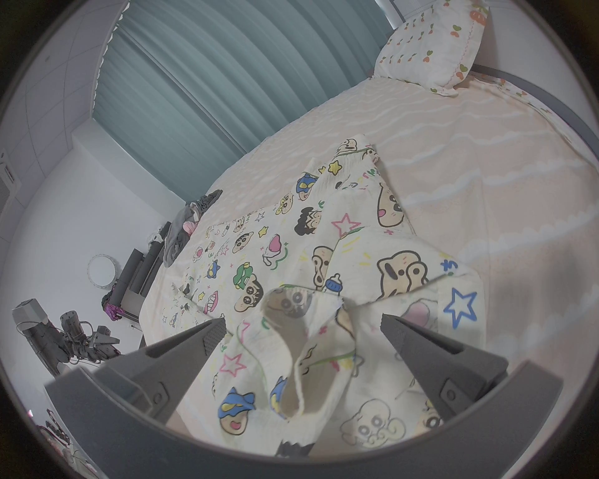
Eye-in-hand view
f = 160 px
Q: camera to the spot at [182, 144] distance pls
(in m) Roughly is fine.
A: It's about 1.45 m away.
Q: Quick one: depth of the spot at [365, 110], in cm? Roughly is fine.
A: That's 36 cm.
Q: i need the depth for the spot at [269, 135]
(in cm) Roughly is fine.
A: Roughly 136 cm from the viewpoint.
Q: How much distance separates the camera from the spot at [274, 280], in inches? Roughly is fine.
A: 8 in, roughly.
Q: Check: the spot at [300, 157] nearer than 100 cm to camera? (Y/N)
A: Y.
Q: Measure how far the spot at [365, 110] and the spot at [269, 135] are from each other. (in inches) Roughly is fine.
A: Roughly 50 in.
